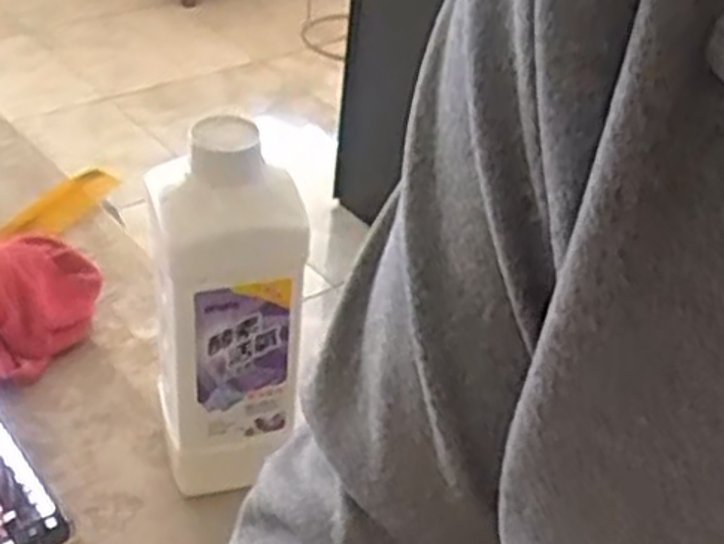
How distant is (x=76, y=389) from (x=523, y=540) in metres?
0.527

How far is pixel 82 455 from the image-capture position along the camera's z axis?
66.0cm

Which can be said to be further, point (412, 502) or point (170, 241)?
point (170, 241)

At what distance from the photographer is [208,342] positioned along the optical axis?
557 mm

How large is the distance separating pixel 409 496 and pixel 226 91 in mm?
2541

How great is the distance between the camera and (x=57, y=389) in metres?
0.699

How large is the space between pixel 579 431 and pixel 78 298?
0.570 m

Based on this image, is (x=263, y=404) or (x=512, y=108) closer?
(x=512, y=108)

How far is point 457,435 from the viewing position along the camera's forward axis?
0.884 ft

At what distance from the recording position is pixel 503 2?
238mm

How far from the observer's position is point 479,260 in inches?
10.03

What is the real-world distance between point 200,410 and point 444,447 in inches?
13.32

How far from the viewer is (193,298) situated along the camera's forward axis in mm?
536

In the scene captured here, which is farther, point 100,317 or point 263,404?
point 100,317

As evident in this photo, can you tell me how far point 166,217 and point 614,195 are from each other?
1.161ft

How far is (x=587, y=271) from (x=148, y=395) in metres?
0.539

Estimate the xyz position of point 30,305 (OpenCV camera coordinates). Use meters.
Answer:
(-0.234, 0.024, 0.711)

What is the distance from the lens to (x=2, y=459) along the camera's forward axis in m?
0.590

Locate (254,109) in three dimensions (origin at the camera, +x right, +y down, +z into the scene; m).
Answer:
(-0.293, -0.440, 2.765)

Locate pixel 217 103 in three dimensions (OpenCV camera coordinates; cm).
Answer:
(-38.4, -44.4, 269.3)

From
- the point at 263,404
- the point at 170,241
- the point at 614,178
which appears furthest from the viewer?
the point at 263,404

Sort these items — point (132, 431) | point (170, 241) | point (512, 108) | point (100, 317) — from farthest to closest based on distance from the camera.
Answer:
point (100, 317)
point (132, 431)
point (170, 241)
point (512, 108)

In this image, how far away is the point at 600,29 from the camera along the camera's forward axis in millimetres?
210
